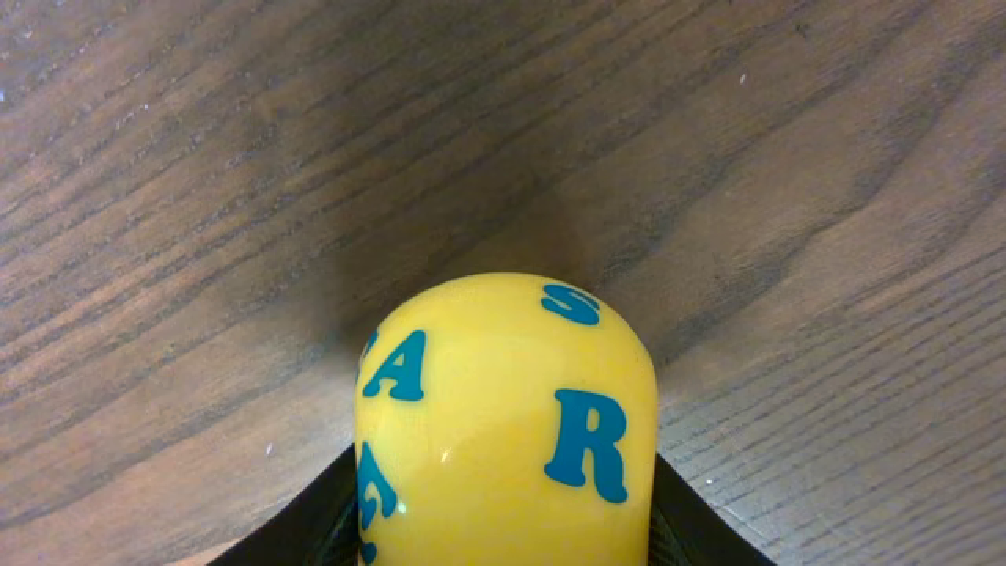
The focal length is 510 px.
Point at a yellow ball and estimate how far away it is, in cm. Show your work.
Position in the image: (508, 382)
Opposite edges: (356, 419), (656, 419)
Apparent span = 656 - 356 = 300 px
Real span ~ 4.8 cm
Depth = focal length * real span / apparent span = 510 * 4.8 / 300 = 8.2 cm
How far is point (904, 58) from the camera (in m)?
0.11
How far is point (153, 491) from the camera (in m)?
0.13
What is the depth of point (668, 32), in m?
0.11
